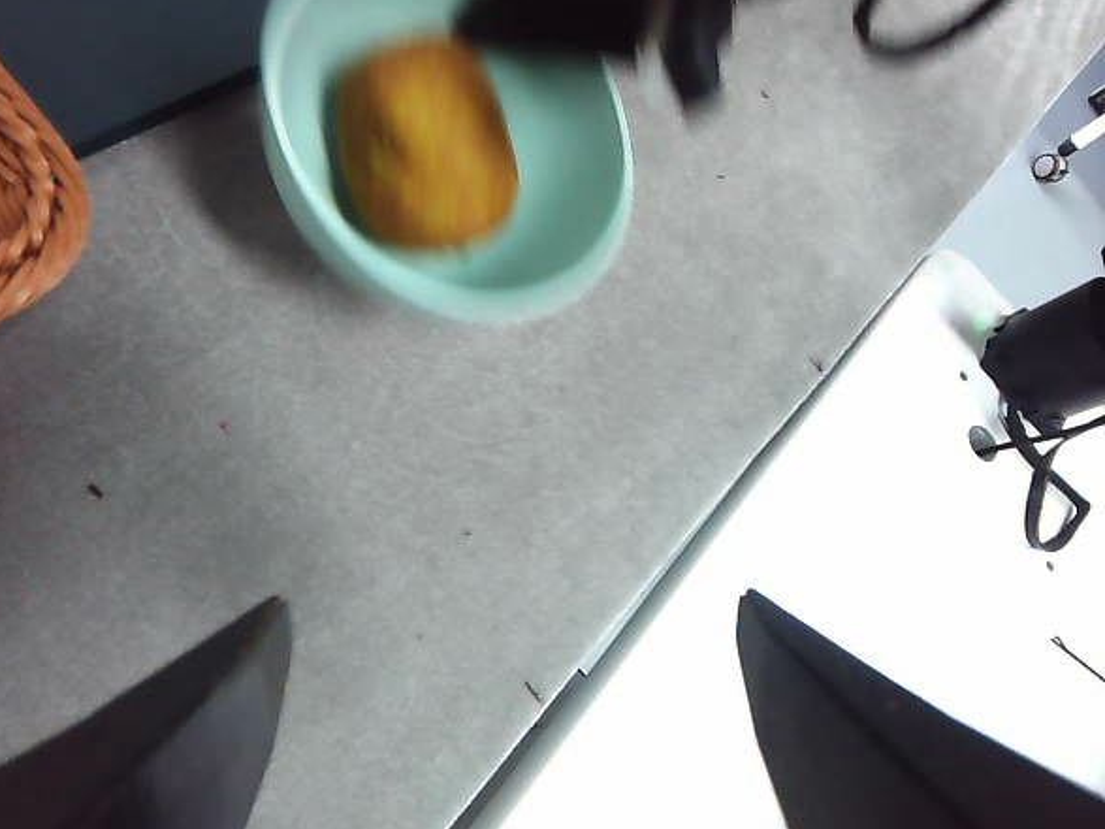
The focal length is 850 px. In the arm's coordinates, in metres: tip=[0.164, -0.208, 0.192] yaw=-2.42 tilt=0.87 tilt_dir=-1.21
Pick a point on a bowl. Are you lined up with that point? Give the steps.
Bowl: pixel (578, 146)
Going straight down, the gripper lands at: (312, 730)
Offset right in the picture ≈ 0.071 m
Offset up in the picture ≈ 0.208 m
Picture right, in the arm's axes = (cos(yaw), sin(yaw)) = (cos(-2.42), sin(-2.42)) = (-0.751, -0.661)
Picture up, in the arm's axes = (-sin(yaw), cos(yaw)) = (0.661, -0.751)
Move = offset right × picture right + offset up × picture up = 0.071 × (-0.751, -0.661) + 0.208 × (0.661, -0.751) = (0.084, -0.203) m
Target = tip + move = (0.164, -0.208) + (0.084, -0.203) = (0.248, -0.411) m
Distance to move = √(0.084² + (-0.203)²) = 0.220 m
Lined up (within 0.02 m)? 0.220 ≥ 0.02, so no
